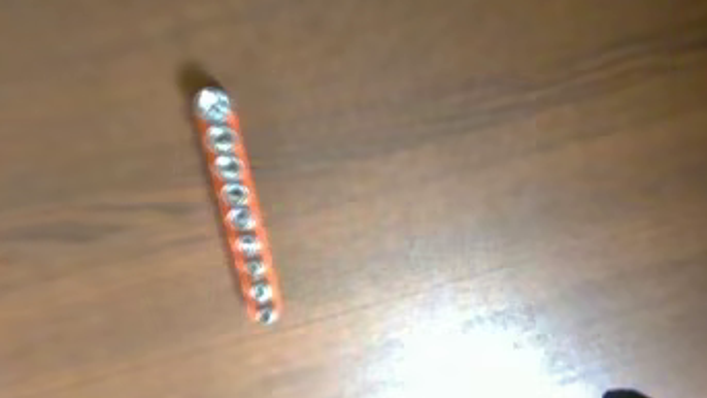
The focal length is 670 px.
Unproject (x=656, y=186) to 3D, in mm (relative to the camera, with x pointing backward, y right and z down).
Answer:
(-389, 164, -7)

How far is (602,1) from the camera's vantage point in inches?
14.40

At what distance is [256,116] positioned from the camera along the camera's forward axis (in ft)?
1.108

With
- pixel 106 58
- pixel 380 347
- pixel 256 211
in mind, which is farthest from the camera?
pixel 380 347

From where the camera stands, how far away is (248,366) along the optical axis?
14.09 inches

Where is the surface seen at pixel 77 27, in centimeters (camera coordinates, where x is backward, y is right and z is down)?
(-31.2, -13.6, -8.4)

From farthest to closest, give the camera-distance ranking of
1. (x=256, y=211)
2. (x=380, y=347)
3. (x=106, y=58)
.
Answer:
(x=380, y=347), (x=256, y=211), (x=106, y=58)

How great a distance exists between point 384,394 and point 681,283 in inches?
7.03

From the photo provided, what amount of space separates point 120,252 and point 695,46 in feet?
1.065

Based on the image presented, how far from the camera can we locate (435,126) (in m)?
0.358

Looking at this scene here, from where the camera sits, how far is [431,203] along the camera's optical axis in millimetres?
364

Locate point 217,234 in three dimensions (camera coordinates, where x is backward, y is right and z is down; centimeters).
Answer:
(-34.3, -7.1, 1.8)

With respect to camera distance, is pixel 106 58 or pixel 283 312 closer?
pixel 106 58

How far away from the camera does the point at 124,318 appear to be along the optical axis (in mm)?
340

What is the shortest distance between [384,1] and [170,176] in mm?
141

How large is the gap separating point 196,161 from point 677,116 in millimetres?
260

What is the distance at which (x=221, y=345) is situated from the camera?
35.3 centimetres

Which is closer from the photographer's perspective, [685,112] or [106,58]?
[106,58]

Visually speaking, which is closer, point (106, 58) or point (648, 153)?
point (106, 58)

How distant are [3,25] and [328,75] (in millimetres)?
163

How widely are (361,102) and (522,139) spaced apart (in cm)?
8.9

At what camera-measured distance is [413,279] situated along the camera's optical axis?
36.9 cm

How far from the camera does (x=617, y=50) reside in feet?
1.220
